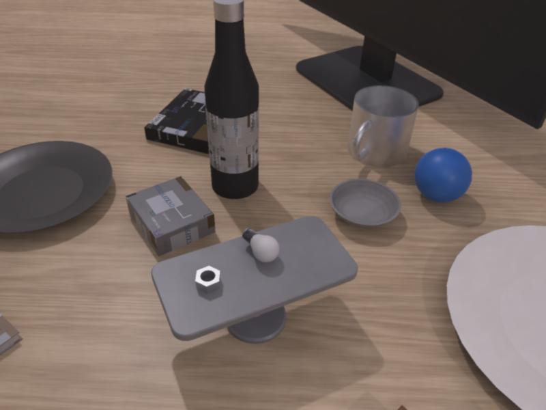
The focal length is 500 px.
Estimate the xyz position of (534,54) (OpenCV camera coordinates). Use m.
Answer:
(0.306, -0.176, 0.580)

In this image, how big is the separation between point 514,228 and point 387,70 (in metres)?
0.376

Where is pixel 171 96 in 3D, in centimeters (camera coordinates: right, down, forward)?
(-16.4, -17.5, 80.2)

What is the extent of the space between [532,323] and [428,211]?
176mm

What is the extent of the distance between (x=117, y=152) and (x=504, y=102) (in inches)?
20.29

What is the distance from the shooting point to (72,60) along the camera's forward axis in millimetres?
893

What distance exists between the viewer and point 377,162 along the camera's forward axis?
66.6cm

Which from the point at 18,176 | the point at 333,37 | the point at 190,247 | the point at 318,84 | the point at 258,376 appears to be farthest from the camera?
the point at 333,37

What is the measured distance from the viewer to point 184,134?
26.79 inches

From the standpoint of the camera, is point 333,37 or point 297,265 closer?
point 297,265

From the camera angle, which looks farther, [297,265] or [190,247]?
[190,247]

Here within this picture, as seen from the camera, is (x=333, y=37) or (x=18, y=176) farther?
(x=333, y=37)

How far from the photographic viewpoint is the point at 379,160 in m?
0.664

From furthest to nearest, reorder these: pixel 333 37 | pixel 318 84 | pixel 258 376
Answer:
1. pixel 333 37
2. pixel 318 84
3. pixel 258 376

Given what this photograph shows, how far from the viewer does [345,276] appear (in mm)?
428

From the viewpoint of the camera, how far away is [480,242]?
54.0 centimetres

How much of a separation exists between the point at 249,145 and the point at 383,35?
349mm

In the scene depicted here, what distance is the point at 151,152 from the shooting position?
68.4 cm

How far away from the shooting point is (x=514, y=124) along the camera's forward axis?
761 millimetres

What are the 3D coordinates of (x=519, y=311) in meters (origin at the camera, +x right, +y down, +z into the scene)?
(0.243, 0.105, 0.489)

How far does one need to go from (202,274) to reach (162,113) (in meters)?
0.373

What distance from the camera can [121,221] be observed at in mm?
580

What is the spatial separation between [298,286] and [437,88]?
1.782 ft
